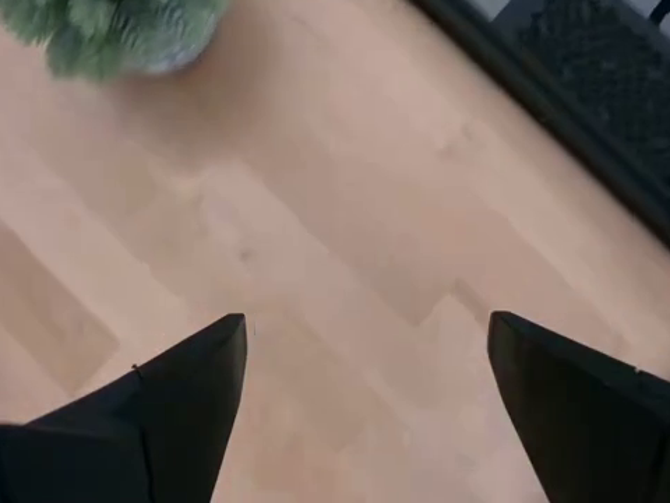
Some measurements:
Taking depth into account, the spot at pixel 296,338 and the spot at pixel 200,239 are 95 millimeters apart.
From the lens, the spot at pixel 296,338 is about 308 millimeters away.
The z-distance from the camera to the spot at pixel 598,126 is 310 millimeters.
